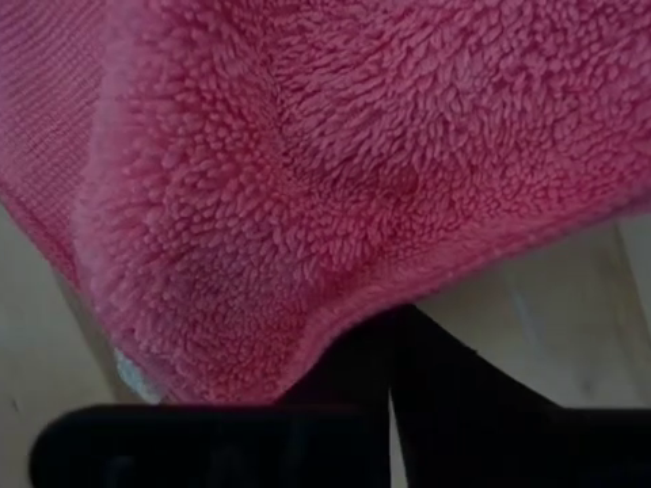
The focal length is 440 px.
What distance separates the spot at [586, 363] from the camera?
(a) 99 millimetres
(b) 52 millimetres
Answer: (a)
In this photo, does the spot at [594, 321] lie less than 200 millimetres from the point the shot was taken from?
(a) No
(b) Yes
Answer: (b)
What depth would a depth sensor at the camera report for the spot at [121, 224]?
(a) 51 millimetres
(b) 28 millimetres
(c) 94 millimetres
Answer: (c)
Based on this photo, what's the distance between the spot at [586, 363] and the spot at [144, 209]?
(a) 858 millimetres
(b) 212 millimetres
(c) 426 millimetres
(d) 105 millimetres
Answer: (d)
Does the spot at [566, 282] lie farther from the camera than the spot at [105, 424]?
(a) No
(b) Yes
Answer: (b)
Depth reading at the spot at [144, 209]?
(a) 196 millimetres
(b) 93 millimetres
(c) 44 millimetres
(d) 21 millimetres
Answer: (b)
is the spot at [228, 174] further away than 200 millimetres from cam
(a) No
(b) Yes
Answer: (a)
